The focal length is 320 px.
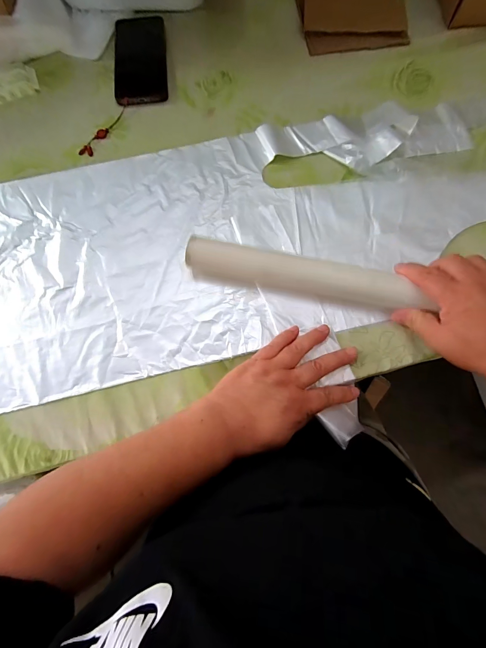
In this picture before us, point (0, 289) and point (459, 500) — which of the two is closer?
point (0, 289)

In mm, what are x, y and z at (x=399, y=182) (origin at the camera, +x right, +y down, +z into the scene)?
(205, -185, 416)

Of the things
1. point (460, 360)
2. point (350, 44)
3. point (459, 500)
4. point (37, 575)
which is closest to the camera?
point (37, 575)

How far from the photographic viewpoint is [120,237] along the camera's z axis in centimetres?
42.0

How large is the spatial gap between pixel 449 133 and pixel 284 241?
0.281 metres

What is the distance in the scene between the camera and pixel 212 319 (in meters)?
0.389

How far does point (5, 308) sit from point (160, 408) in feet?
0.766

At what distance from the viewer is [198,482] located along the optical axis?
0.284 metres

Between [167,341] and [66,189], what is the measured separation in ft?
0.849

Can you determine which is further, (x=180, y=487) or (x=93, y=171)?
(x=93, y=171)

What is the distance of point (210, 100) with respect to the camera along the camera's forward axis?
0.470 metres

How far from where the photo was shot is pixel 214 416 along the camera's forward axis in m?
0.304

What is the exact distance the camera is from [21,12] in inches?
18.52

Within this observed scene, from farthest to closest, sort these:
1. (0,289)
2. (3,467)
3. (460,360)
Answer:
(0,289) → (3,467) → (460,360)

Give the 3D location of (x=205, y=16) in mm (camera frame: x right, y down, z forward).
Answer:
(-60, -487, 505)

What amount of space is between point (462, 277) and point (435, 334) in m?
0.064

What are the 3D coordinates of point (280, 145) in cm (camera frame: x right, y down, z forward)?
(5.2, -24.8, 44.1)

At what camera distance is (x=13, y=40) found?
470 mm

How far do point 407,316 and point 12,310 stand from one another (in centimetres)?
47.5

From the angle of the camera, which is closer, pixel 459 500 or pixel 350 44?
pixel 350 44

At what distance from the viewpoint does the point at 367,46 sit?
1.582 ft

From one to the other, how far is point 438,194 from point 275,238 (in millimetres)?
220

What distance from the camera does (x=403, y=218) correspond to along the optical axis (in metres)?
0.409
